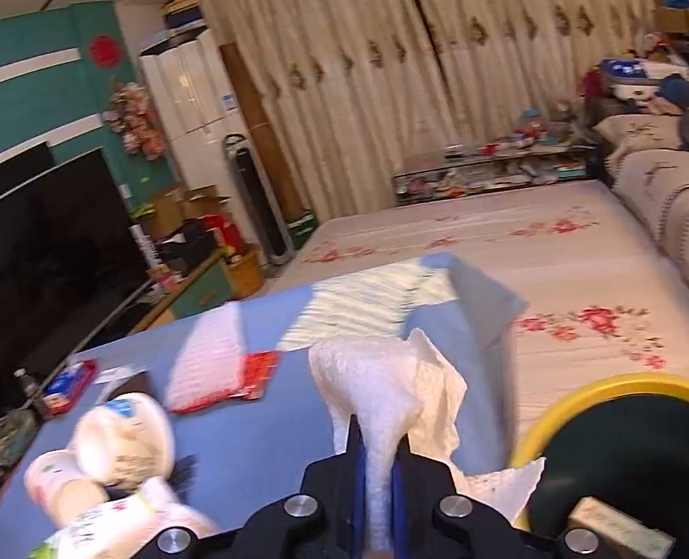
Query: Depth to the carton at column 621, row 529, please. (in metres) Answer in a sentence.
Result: Relative to the camera, the carton at column 621, row 529 sits at a depth of 0.266 m.
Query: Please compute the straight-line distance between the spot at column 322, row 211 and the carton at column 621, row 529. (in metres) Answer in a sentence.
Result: The vector from the spot at column 322, row 211 to the carton at column 621, row 529 has a length of 2.934 m.
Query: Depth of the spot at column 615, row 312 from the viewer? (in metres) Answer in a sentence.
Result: From where the picture was taken, the spot at column 615, row 312 is about 1.024 m away.
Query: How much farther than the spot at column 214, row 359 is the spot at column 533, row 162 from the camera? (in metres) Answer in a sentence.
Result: The spot at column 533, row 162 sits deeper in the scene than the spot at column 214, row 359, by 1.783 m.
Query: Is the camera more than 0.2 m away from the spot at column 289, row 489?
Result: Yes
